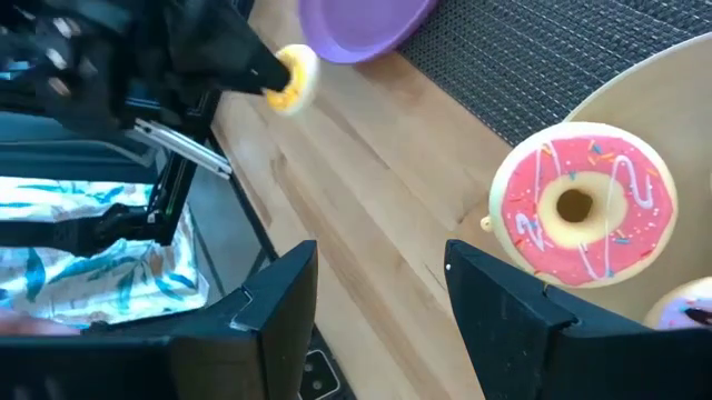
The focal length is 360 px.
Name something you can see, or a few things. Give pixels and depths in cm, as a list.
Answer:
- pink donut [581, 211]: 17.8 cm
- pale-yellow plate [668, 101]: 17.4 cm

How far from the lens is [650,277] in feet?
0.611

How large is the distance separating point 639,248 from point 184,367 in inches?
7.69

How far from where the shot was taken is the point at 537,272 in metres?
0.183

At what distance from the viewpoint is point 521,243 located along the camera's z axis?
0.185 meters

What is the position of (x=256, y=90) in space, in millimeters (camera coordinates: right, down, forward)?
(-68, -76, 249)

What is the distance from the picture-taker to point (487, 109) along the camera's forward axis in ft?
0.825

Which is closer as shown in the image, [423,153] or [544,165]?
[544,165]

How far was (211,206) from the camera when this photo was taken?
57.3cm

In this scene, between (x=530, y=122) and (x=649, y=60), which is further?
(x=530, y=122)

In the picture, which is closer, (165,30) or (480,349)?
(480,349)

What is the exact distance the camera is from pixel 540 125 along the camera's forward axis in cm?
22.7

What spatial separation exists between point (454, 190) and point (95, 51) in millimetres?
246

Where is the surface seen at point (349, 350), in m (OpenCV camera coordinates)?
(-0.005, 0.144, 0.346)

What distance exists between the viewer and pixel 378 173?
0.323 meters

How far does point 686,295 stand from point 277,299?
0.600 ft

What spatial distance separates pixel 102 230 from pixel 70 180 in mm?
2600

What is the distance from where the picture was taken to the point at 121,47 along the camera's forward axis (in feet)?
0.712
